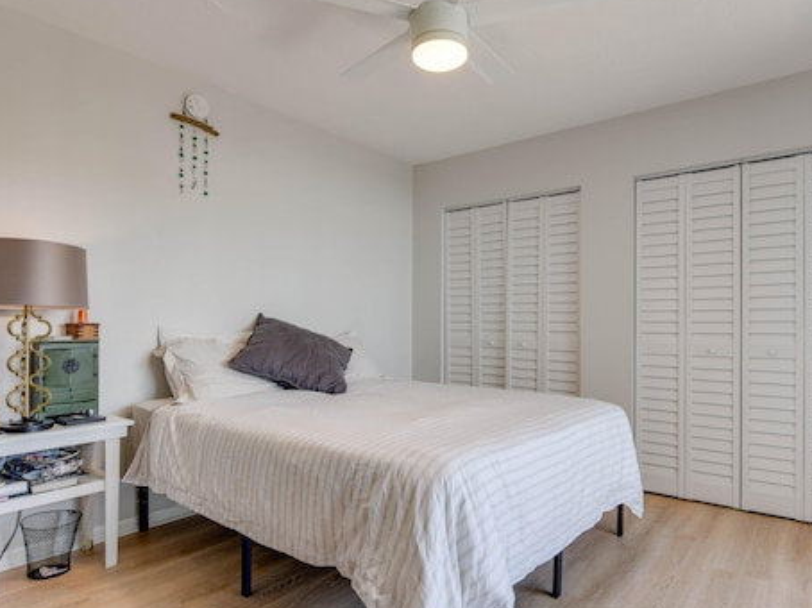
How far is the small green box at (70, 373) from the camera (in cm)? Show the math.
Edges: (64, 338), (64, 415)
True size ≈ 35.4 cm
Size in pixels = 415 - 338 = 77 px
Focal length ≈ 520 px
Depth = focal length · true size / size in pixels = 520 · 35.4 / 77 = 239.1 cm
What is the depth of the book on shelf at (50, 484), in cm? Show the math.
Edges: (28, 489), (78, 479)
True size ≈ 21.7 cm
Size in pixels = √((78 - 28)² + (489 - 479)²) = 51 px
Depth = focal length · true size / size in pixels = 520 · 21.7 / 51 = 221.3 cm
